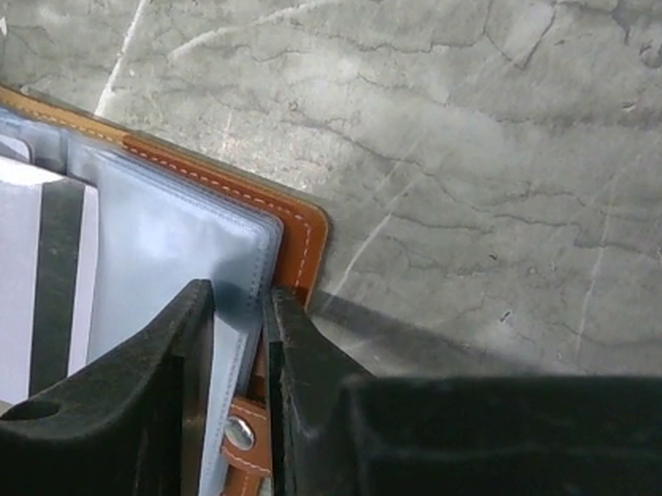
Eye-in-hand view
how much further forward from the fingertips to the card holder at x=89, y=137 4 centimetres
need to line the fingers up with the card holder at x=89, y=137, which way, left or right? Left
